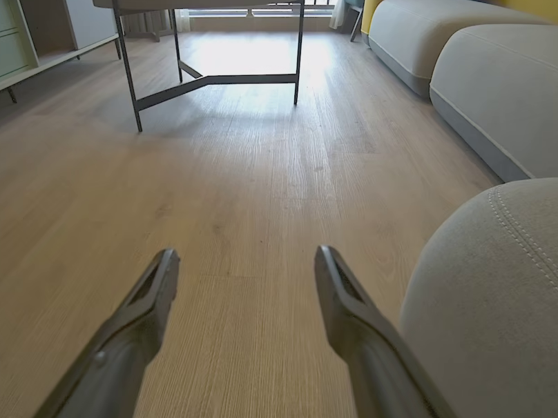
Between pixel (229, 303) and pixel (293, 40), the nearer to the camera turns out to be pixel (229, 303).
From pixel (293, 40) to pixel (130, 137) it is 184.6 cm.
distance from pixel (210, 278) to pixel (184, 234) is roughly 15.8 cm
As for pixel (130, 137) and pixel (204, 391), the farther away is pixel (130, 137).
